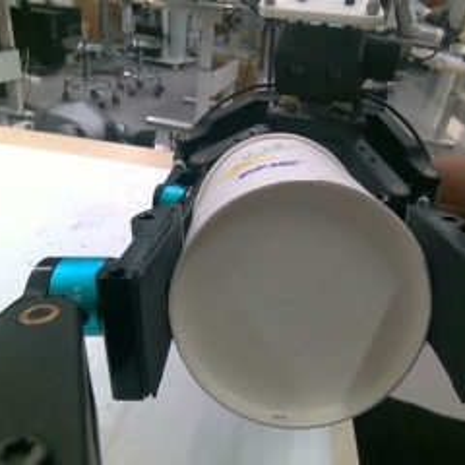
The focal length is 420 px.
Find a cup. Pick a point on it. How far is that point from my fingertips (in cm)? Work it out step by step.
Where the fingertips would meet: pixel (291, 259), depth ~ 11.4 cm
Cup: pixel (301, 301), depth ~ 8.3 cm
Forward = object depth - fingertip depth = 8.3 - 11.4 = -3.1 cm
Right of the fingertips ~ -0.1 cm
Down from the fingertips ~ 0.6 cm
Total distance = sqrt(forward**2 + right**2 + down**2) = sqrt((-3.1)**2 + (-0.1)**2 + 0.6**2) = 3.2 cm
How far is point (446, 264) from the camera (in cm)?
8.7
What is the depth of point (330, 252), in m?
0.08
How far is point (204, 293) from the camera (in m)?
0.08
